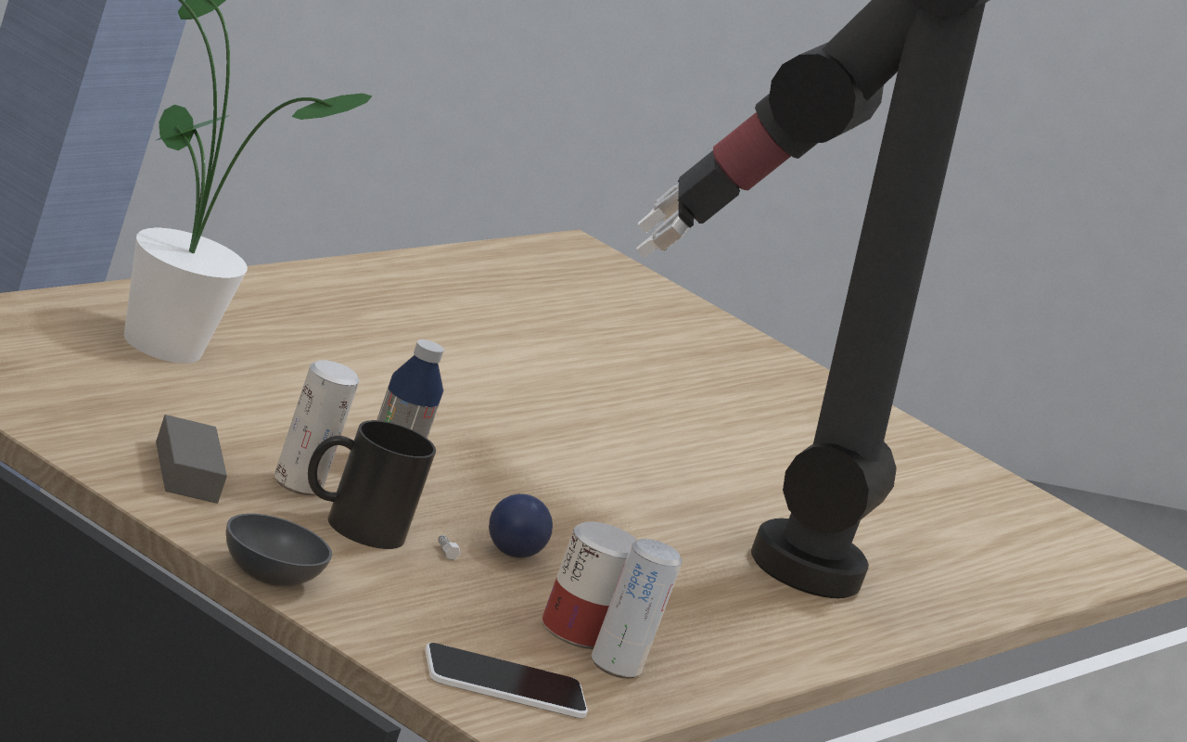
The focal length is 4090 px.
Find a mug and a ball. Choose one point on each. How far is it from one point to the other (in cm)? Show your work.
Mug: pixel (376, 482), depth ≈ 413.4 cm
Ball: pixel (520, 525), depth ≈ 421.9 cm
Gap across the image ≈ 15.1 cm
Depth gap = 421.9 - 413.4 = 8.5 cm
Distance = sqrt(gap across the image^2 + depth gap^2) = sqrt(15.1^2 + 8.5^2) = 17.3 cm
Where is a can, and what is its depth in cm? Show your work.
Location: (316, 424)
Opposite edges: (295, 491), (338, 363)
Apparent size = sqrt((338 - 295)^2 + (491 - 363)^2) = 135 px
Actual size ≈ 14.1 cm
Depth = focal length * actual size / apparent size = 4090 * 14.1 / 135 = 427.2 cm
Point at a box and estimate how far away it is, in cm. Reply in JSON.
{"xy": [191, 459], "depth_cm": 412.5}
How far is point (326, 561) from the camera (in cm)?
398.3
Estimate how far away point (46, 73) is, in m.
5.279
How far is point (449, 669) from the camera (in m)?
3.921
